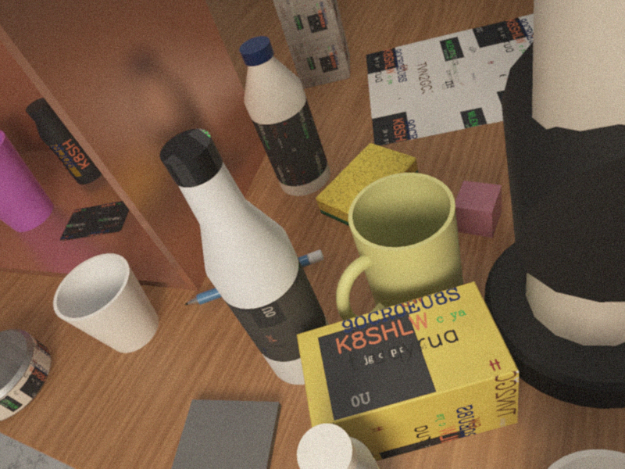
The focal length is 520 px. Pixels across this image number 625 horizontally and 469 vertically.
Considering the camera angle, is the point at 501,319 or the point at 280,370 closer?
the point at 501,319

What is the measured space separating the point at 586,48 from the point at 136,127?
0.347 metres

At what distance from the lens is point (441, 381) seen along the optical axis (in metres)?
0.315

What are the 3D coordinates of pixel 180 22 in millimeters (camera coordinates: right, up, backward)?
(-124, 199, -485)

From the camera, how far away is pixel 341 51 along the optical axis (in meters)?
0.684

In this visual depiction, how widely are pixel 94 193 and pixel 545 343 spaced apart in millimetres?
568

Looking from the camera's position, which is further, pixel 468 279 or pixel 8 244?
pixel 8 244

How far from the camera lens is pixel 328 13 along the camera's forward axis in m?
0.647

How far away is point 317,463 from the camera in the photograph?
0.269 metres

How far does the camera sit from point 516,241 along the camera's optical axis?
0.258 metres

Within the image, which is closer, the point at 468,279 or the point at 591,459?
the point at 591,459

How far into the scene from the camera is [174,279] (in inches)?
21.11

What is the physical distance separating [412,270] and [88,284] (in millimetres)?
315

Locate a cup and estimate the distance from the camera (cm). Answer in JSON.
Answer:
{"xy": [94, 291], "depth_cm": 50.3}

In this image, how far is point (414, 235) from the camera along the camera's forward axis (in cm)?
44.6

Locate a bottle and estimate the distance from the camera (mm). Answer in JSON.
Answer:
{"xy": [245, 255], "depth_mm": 320}

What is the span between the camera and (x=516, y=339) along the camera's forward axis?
36.6 centimetres

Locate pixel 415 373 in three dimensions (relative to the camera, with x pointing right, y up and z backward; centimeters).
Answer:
(6.4, -8.6, -32.3)

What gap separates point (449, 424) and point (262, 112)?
323 millimetres

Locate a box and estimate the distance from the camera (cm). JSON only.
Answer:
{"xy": [412, 373], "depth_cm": 32.4}
